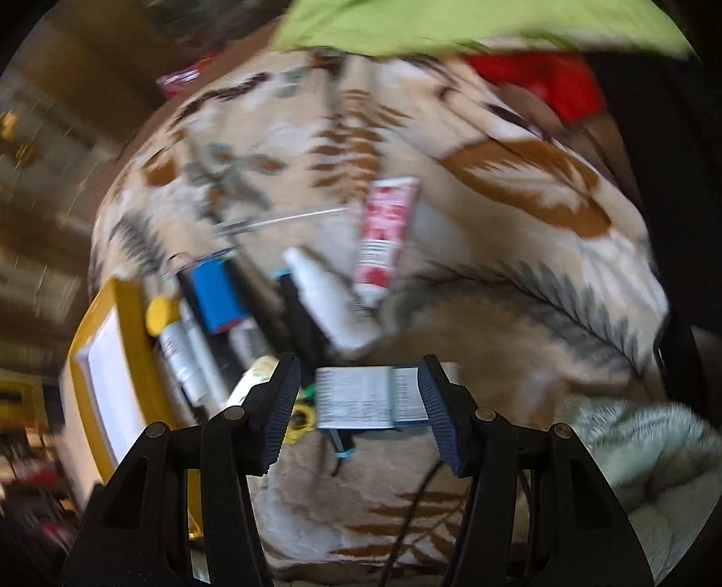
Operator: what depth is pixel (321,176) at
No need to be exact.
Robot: approximately 22 cm
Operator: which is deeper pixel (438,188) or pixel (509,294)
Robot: pixel (438,188)
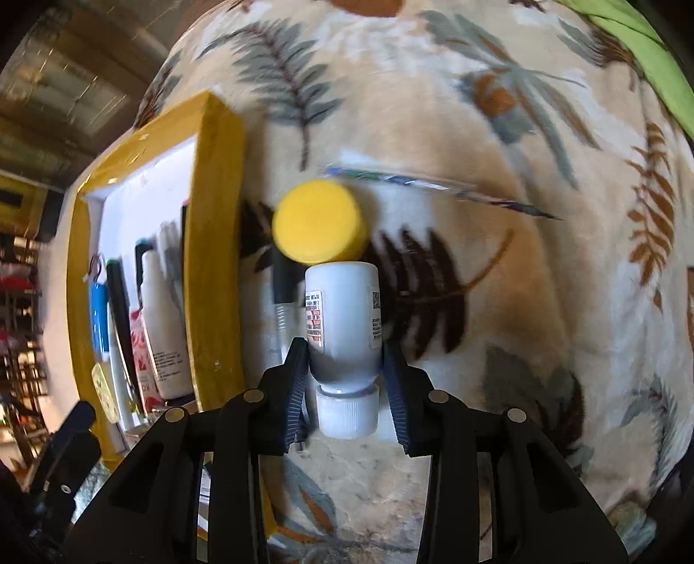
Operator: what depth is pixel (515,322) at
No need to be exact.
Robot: approximately 11 cm
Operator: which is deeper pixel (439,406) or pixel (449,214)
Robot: pixel (449,214)
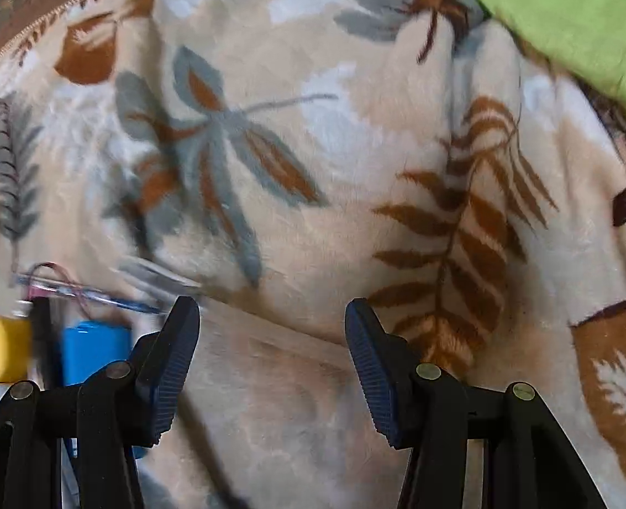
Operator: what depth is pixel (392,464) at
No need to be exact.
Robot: approximately 12 cm
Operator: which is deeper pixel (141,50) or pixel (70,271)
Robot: pixel (141,50)
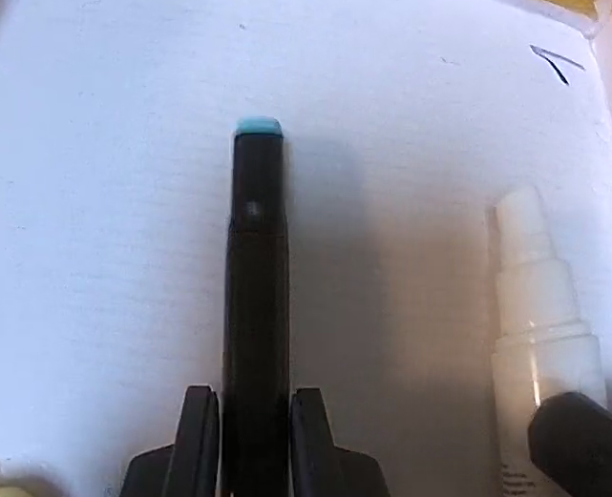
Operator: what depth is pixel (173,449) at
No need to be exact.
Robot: approximately 10 cm
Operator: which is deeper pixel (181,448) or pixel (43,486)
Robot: pixel (43,486)
